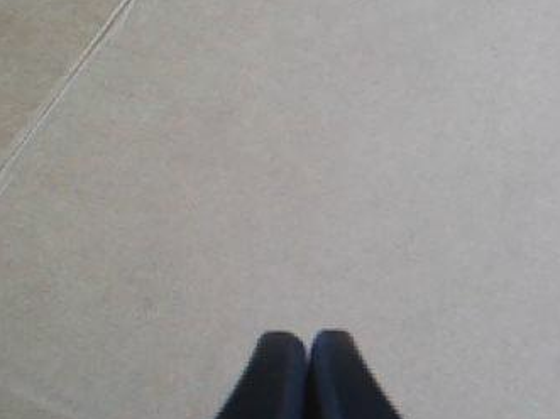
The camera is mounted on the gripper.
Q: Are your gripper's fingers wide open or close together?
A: Close together, nearly shut
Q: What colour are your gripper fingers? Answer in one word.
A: Black
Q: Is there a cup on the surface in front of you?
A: No, there isn't.
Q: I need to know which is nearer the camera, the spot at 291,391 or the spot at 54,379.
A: spot at 291,391
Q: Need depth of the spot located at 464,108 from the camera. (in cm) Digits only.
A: 30.1
